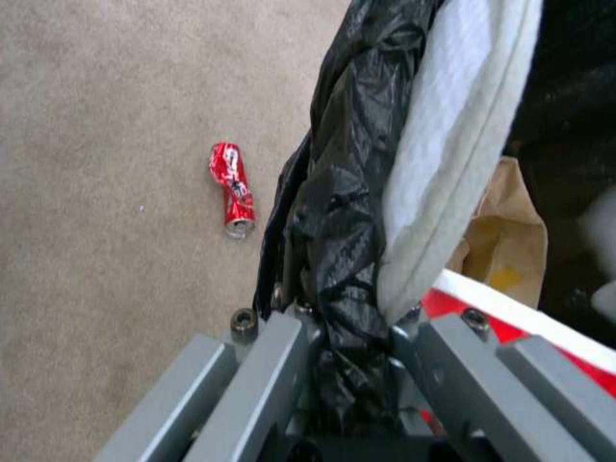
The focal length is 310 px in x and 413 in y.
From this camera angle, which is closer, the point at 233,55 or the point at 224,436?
the point at 224,436

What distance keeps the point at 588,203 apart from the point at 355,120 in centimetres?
21.2

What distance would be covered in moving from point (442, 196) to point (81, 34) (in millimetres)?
703

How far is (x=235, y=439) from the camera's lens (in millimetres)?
62

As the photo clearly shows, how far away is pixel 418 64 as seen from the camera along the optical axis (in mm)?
105

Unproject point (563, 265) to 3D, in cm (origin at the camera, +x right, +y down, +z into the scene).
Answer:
(19.3, 2.1, 23.6)

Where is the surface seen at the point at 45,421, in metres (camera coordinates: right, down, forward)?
(-0.329, 0.181, 0.391)

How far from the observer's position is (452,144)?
9.0 centimetres

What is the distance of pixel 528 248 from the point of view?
0.238 m

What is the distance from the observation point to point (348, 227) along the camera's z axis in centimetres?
9.9

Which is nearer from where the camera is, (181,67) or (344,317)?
(344,317)

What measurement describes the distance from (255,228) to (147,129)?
0.791 ft

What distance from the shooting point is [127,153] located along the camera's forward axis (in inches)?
21.10

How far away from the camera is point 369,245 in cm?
9.9

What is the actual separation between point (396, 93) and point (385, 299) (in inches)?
1.99

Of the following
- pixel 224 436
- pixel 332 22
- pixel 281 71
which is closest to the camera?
pixel 224 436

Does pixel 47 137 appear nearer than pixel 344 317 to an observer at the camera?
No

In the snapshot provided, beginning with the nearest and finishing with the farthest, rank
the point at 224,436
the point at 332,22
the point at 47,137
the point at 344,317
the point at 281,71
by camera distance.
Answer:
the point at 224,436 → the point at 344,317 → the point at 47,137 → the point at 281,71 → the point at 332,22

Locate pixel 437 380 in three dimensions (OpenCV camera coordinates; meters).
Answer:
(0.035, 0.031, 0.084)

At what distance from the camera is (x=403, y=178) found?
0.100 meters

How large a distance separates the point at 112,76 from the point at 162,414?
0.640 meters

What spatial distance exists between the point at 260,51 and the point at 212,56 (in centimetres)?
16.0

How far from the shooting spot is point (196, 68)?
2.238 feet
